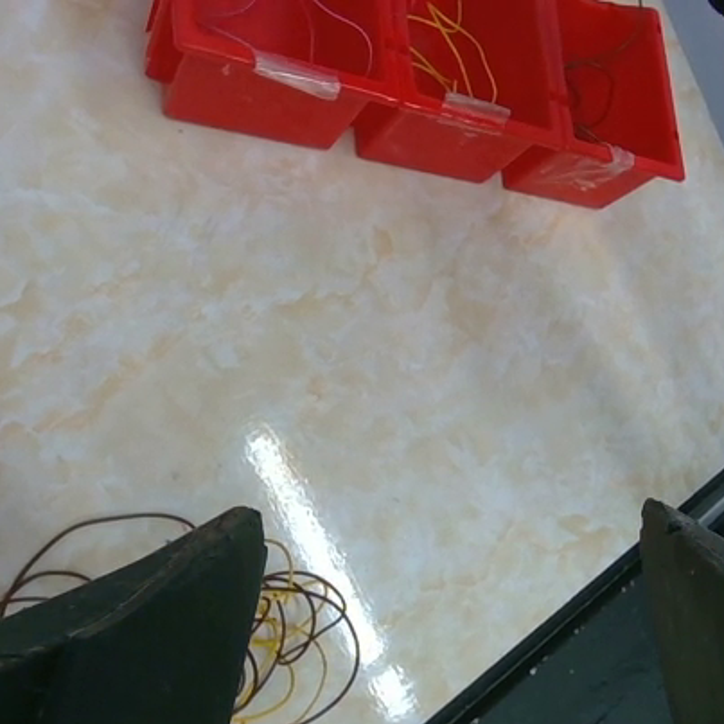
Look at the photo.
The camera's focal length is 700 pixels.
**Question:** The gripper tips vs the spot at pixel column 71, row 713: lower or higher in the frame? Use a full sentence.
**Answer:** In the frame, the gripper tips appear higher than the spot at pixel column 71, row 713.

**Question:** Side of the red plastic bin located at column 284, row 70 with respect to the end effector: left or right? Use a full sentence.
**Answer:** In this image, the red plastic bin located at column 284, row 70 sits on the gripper's left.

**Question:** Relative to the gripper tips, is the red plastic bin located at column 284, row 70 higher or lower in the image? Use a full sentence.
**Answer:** The red plastic bin located at column 284, row 70 is higher in the image.

